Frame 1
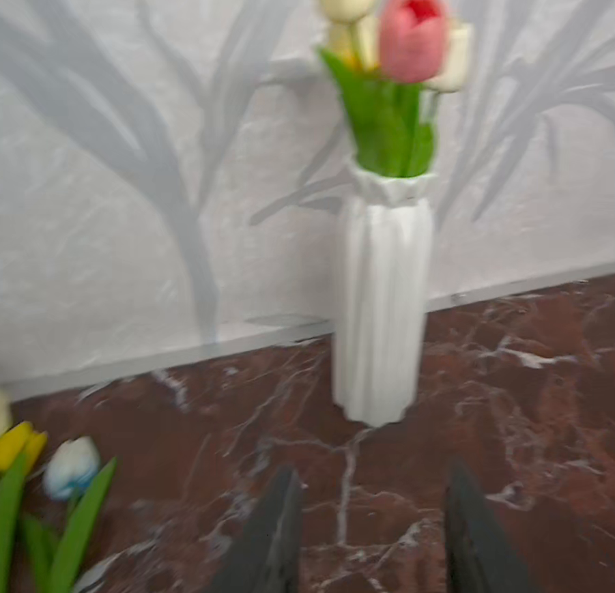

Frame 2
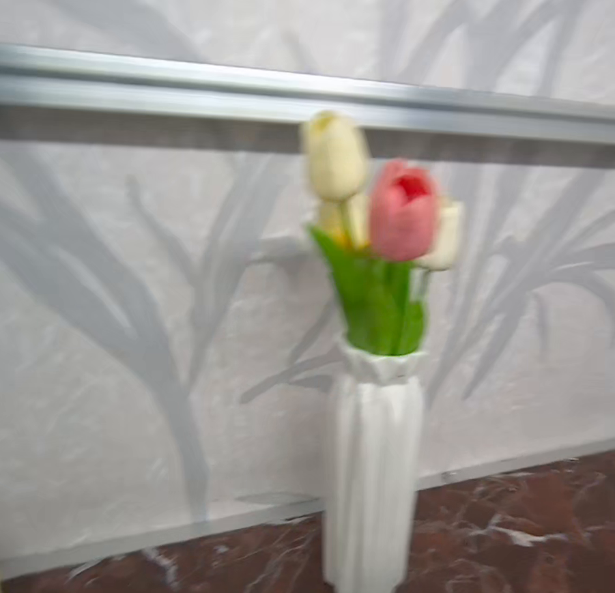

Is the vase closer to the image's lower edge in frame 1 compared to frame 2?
no
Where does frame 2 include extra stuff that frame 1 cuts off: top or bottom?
top
